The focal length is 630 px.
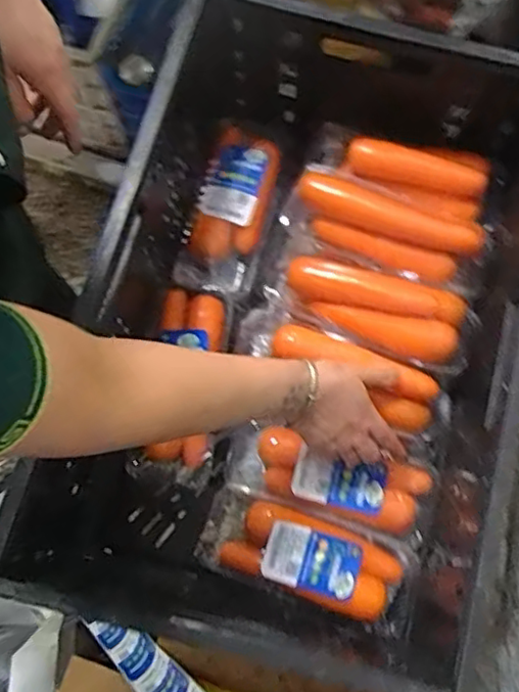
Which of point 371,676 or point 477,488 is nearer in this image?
point 371,676

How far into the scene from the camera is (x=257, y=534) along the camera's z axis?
0.672 meters

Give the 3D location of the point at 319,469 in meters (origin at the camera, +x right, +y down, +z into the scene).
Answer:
(0.066, 0.137, 0.688)

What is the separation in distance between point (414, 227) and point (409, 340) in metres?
0.125

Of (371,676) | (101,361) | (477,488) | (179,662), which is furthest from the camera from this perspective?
(179,662)

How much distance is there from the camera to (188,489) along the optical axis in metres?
0.732

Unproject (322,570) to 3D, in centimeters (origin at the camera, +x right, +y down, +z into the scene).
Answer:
(6.7, 23.8, 65.4)

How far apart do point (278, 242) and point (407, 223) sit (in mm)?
178

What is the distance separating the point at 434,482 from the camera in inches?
27.02

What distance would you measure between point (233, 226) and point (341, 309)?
0.177m

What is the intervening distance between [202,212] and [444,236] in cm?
28.6

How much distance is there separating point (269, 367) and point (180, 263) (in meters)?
0.291

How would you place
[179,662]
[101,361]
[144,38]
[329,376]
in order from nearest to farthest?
[101,361], [329,376], [179,662], [144,38]

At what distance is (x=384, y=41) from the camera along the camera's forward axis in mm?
620

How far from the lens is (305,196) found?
70.4 centimetres

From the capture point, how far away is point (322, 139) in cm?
77.3

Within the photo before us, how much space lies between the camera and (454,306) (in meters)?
0.665

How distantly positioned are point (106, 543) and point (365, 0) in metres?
0.649

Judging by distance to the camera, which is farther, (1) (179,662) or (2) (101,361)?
(1) (179,662)

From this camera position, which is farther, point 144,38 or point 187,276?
point 144,38

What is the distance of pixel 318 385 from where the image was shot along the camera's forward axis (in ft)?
1.890

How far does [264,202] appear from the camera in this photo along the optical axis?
778 mm

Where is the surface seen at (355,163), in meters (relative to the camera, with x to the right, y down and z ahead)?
(0.109, -0.208, 0.722)
